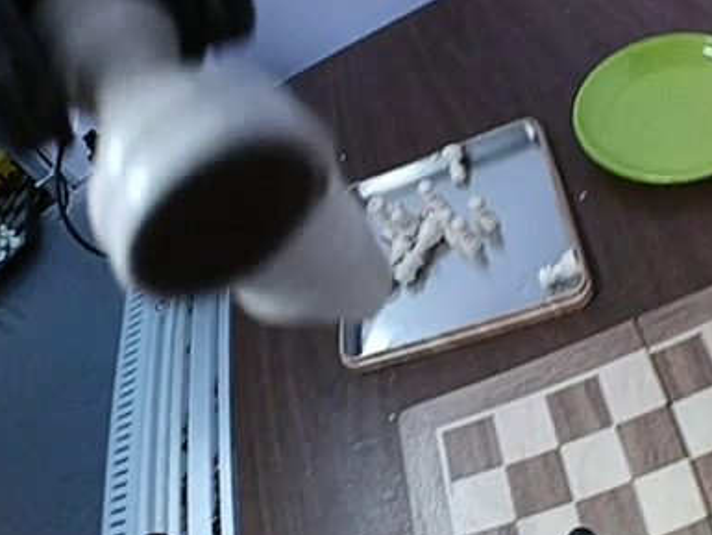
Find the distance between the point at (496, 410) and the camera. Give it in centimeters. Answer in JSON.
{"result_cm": 32.5}

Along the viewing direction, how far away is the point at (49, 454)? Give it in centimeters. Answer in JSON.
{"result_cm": 52.0}

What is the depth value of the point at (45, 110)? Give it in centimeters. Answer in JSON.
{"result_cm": 4.5}

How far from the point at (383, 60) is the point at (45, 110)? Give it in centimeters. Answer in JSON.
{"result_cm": 62.6}

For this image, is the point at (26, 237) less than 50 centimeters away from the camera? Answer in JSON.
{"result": false}

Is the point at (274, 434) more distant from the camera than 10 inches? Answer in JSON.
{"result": true}

